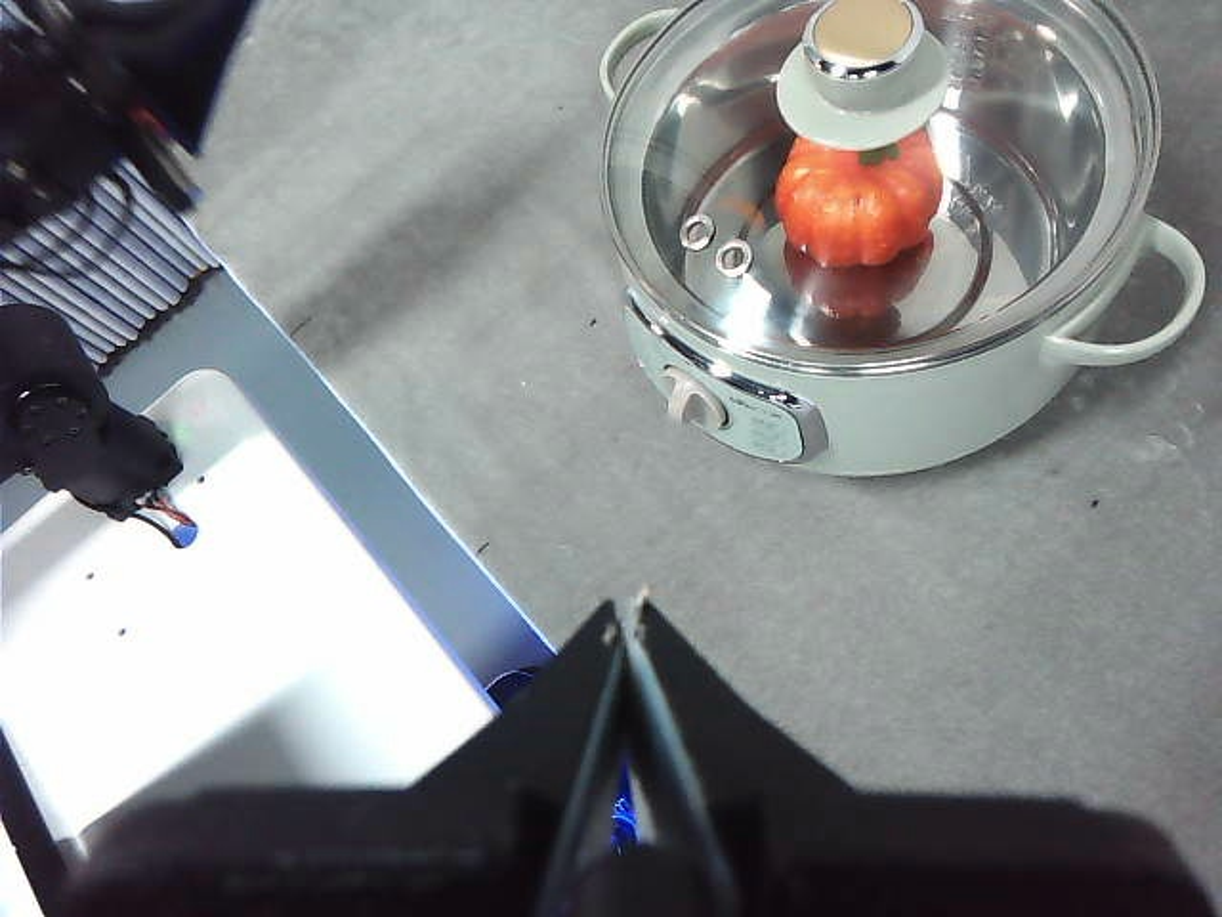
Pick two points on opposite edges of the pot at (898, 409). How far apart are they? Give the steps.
True span ≈ 24.1 cm
Opposite edges: (611, 238), (1186, 238)
Span in the image = 1186 - 611 = 575 px
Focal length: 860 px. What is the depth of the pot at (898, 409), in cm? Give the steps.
Distance = focal length · true span / span in the image = 860 · 24.1 / 575 = 36.0 cm
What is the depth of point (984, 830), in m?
0.055
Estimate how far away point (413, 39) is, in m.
0.685
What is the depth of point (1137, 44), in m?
0.369
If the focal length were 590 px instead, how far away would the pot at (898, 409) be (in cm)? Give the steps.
Distance = focal length · true span / span in the image = 590 · 24.1 / 575 = 24.7 cm
